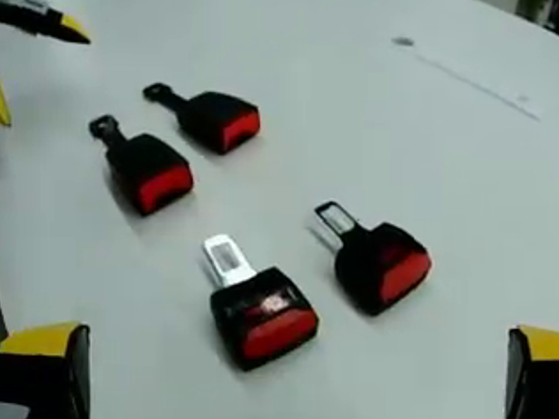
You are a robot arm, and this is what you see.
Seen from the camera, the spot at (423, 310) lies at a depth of 9 inches.
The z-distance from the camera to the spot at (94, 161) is 13 inches.
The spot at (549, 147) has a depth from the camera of 13 inches.
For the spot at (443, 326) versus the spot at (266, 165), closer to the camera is the spot at (443, 326).
